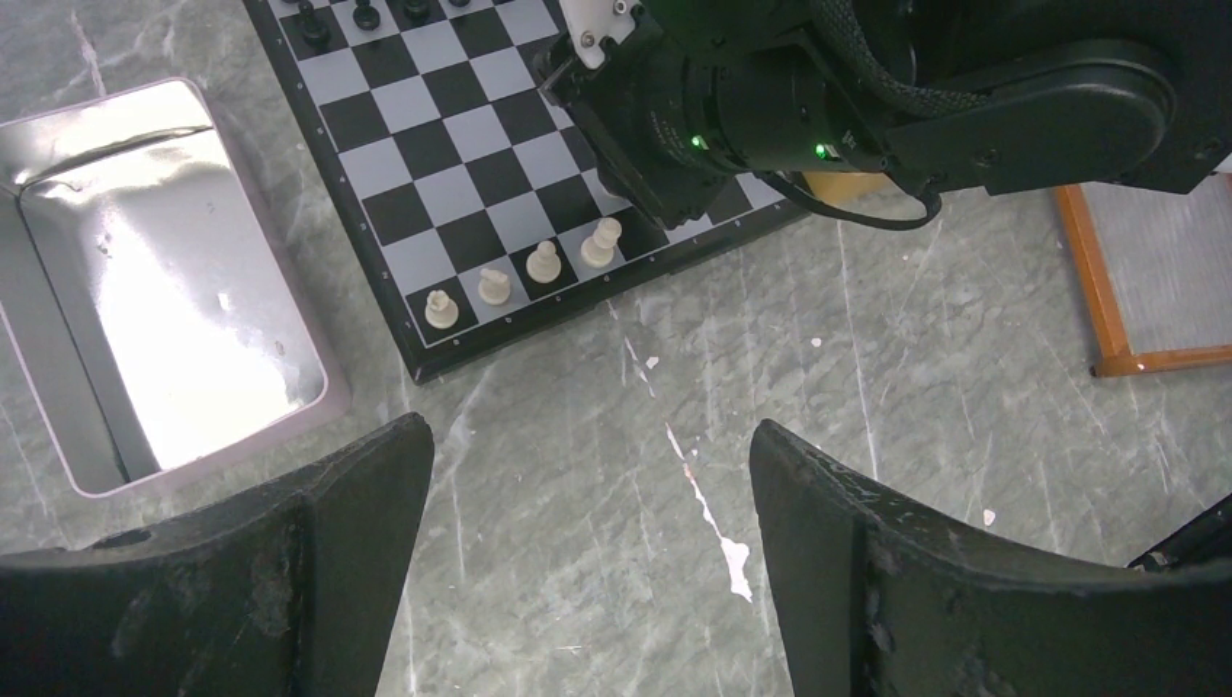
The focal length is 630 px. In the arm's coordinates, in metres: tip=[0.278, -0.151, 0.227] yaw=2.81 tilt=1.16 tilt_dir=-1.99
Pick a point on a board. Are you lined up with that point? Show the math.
Board: pixel (455, 163)
Where the gripper would land if lowered straight down: (531, 482)
Error right in the picture ~ -0.054 m
Error up in the picture ~ 0.185 m
Picture right, in the arm's axes = (cos(yaw), sin(yaw)) = (cos(2.81), sin(2.81)) = (-0.946, 0.326)
Picture up, in the arm's axes = (-sin(yaw), cos(yaw)) = (-0.326, -0.946)
Move = error right * picture right + error up * picture up = -0.054 * (-0.946, 0.326) + 0.185 * (-0.326, -0.946) = (-0.009, -0.193) m
Goal = tip + move = (0.278, -0.151) + (-0.009, -0.193) = (0.269, -0.344) m
Length of the move = sqrt((-0.009)**2 + (-0.193)**2) = 0.193 m
Lined up (within 0.02 m)? 0.193 >= 0.02, so no
